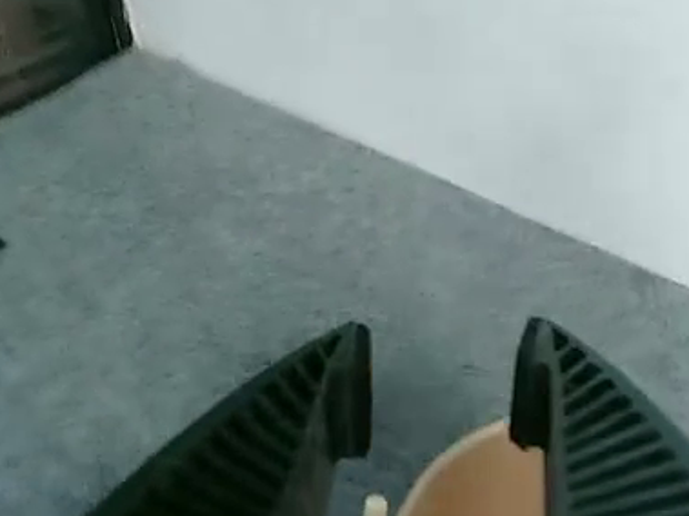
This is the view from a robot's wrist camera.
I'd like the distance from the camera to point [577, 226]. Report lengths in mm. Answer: About 497 mm
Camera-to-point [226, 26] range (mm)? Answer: About 638 mm
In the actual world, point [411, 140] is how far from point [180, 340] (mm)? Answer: About 206 mm
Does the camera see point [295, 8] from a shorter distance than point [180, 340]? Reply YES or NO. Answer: NO
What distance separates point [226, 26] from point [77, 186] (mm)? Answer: About 166 mm
